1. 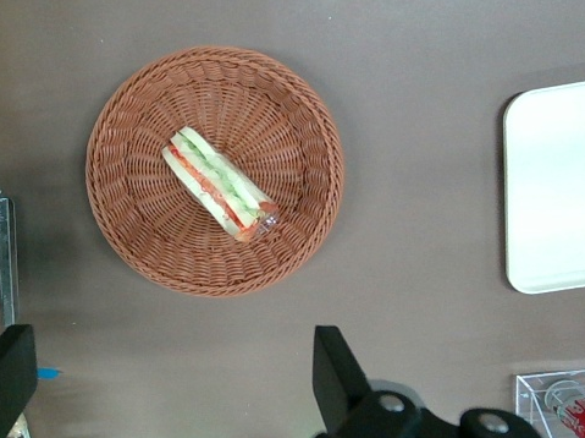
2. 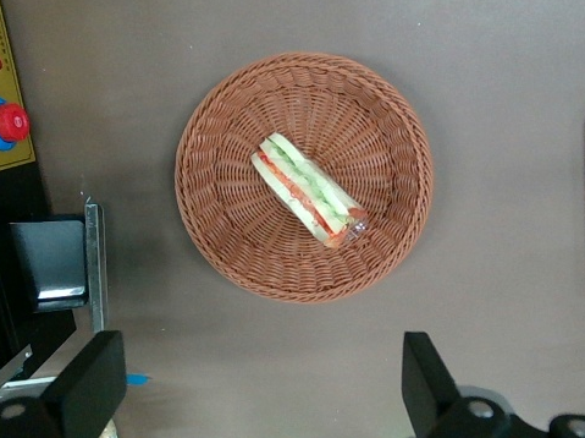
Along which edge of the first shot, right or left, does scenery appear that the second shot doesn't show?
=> right
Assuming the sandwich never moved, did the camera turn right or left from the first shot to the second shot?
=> left
